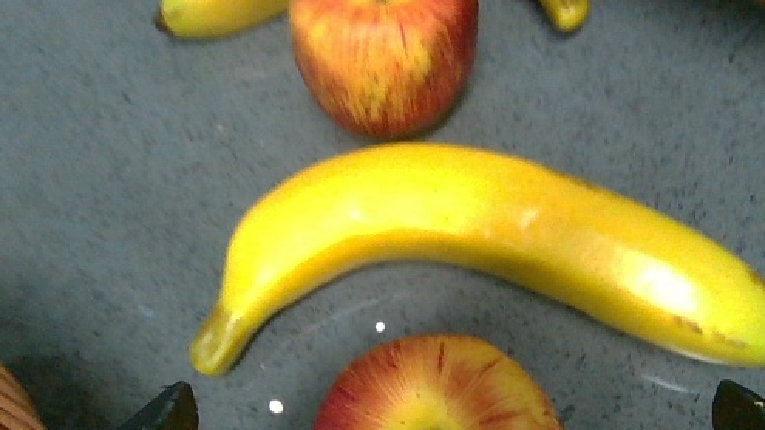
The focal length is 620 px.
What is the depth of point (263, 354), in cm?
22.7
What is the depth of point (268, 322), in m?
0.232
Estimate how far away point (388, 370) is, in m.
0.153
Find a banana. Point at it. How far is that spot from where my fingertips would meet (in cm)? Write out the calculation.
Where the fingertips would meet: pixel (441, 392), depth ≈ 10.2 cm
Banana: pixel (503, 215), depth ≈ 19.4 cm
Forward = object depth - fingertip depth = 19.4 - 10.2 = 9.2 cm
Right of the fingertips ≈ 2.7 cm
Down from the fingertips ≈ -3.6 cm
Total distance = √(forward² + right² + down²) = √(9.2² + 2.7² + (-3.6)²) = 10.2 cm
